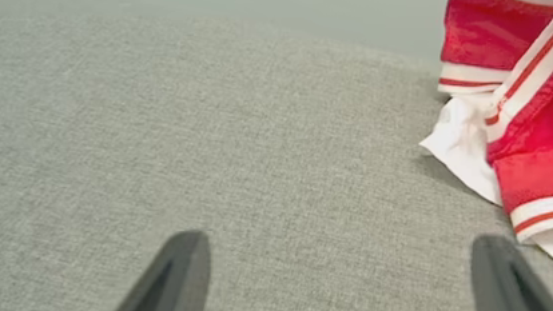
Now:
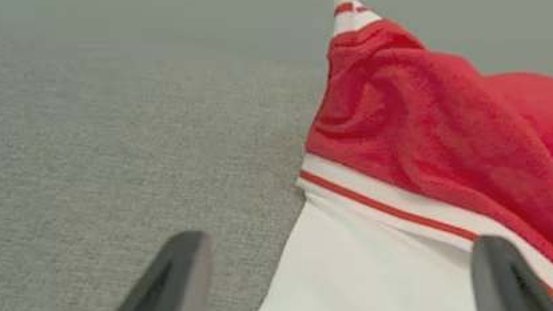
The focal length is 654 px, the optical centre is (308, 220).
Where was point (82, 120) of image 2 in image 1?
[203, 81]
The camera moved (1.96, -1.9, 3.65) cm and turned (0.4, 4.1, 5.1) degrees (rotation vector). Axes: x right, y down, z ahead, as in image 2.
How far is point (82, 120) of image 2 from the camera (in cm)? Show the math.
Match in image 1: (203, 81)
Lens distortion: small
Corrected for the turn = (203, 81) rotated by (-0.4, -4.1, -5.1) degrees = (143, 96)
Shift in x = 143 − 82 = 61 px
Pixels from centre = 143 − 308 = -165 px
Depth = (focal length × move right − pixels from centre × move ahead) / shift = (654 × 1.96 − (-165) × 3.65) / 61 = (1281.84 − (-602.25)) / 61 = 1884.09 / 61 = 30.9 cm
